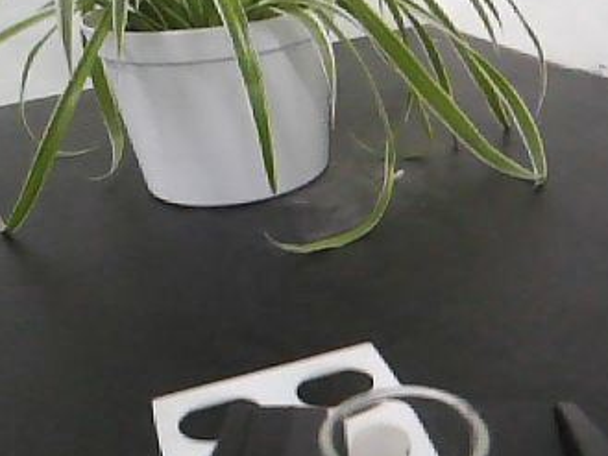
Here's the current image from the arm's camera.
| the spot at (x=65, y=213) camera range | 27 in |
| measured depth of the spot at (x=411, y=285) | 20 in |
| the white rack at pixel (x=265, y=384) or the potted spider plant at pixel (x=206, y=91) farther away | The potted spider plant |
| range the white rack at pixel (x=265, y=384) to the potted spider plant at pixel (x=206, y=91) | 14 in |
